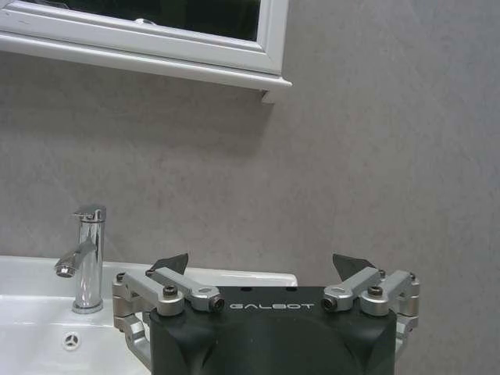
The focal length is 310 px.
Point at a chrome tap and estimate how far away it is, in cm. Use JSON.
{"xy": [90, 258], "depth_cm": 53.3}
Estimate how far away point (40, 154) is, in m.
0.592
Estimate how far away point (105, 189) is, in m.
0.614
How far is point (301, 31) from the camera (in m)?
0.651
